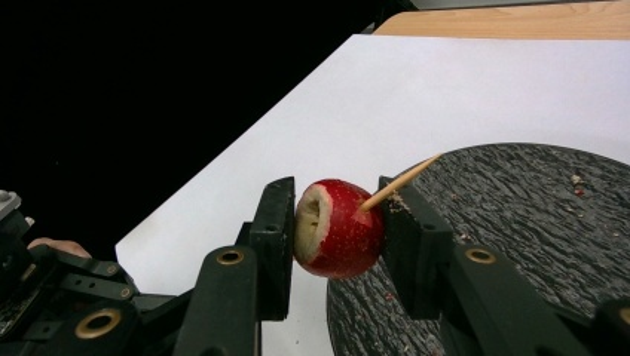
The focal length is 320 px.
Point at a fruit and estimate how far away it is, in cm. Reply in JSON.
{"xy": [342, 229], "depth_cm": 8.9}
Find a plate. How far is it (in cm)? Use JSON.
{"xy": [519, 223], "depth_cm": 20.6}
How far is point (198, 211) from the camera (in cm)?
43.1
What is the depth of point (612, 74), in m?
0.256
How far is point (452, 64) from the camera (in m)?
0.367
